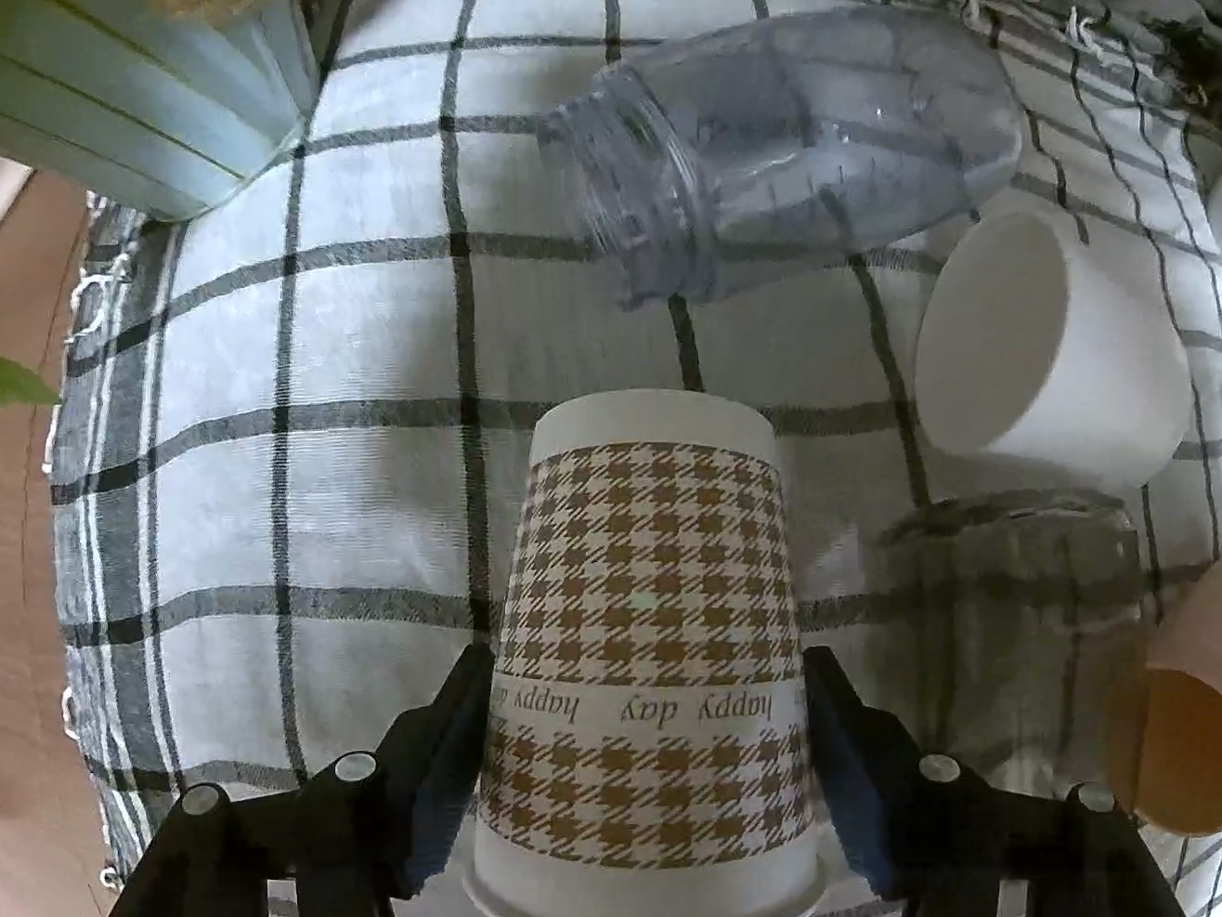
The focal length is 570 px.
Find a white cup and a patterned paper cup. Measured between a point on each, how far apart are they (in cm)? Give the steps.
White cup: at (1047, 369), depth ~ 9.3 cm
Patterned paper cup: at (644, 792), depth ~ 7.5 cm
Offset in the image plane ~ 10.7 cm
Depth offset = 9.3 - 7.5 = 1.8 cm
Distance = sqrt(offset in the image plane**2 + depth offset**2) = sqrt(10.7**2 + 1.8**2) = 10.9 cm
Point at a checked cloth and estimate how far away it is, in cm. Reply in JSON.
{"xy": [309, 386], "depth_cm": 14.4}
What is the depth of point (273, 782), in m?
0.131
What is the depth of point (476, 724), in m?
0.094
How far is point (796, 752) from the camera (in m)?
0.086
